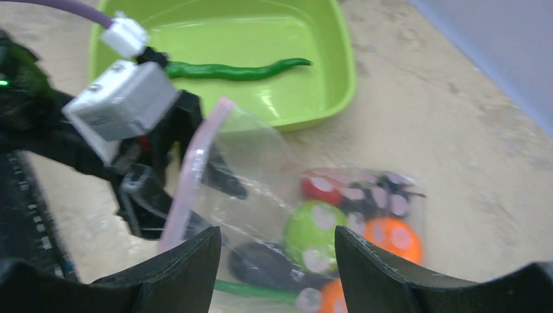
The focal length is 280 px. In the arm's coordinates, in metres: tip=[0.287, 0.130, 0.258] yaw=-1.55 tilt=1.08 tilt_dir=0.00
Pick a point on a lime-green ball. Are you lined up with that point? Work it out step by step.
Lime-green ball: at (313, 221)
Spot straight below the gripper: (270, 250)
Offset right in the picture ≈ 0.042 m
Offset up in the picture ≈ 0.023 m
Picture right, in the arm's axes = (cos(yaw), sin(yaw)) = (cos(-1.55), sin(-1.55)) = (0.021, -1.000)
Picture up, in the arm's axes = (-sin(yaw), cos(yaw)) = (1.000, 0.021)
Move = offset right × picture right + offset up × picture up = 0.042 × (0.021, -1.000) + 0.023 × (1.000, 0.021) = (0.024, -0.042) m
Goal = tip + move = (0.287, 0.130) + (0.024, -0.042) = (0.311, 0.088) m
Length of the move = √(0.024² + (-0.042)²) = 0.048 m
Lined up (within 0.02 m)? 0.048 ≥ 0.02, so no
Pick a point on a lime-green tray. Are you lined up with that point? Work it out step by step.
Lime-green tray: at (239, 32)
Spot straight below the gripper: (270, 250)
Offset right in the picture ≈ -0.056 m
Offset up in the picture ≈ 0.366 m
Picture right, in the arm's axes = (cos(yaw), sin(yaw)) = (cos(-1.55), sin(-1.55)) = (0.021, -1.000)
Picture up, in the arm's axes = (-sin(yaw), cos(yaw)) = (1.000, 0.021)
Move = offset right × picture right + offset up × picture up = -0.056 × (0.021, -1.000) + 0.366 × (1.000, 0.021) = (0.365, 0.064) m
Goal = tip + move = (0.287, 0.130) + (0.365, 0.064) = (0.652, 0.194) m
Length of the move = √(0.365² + 0.064²) = 0.371 m
Lined up (within 0.02 m)? 0.371 ≥ 0.02, so no
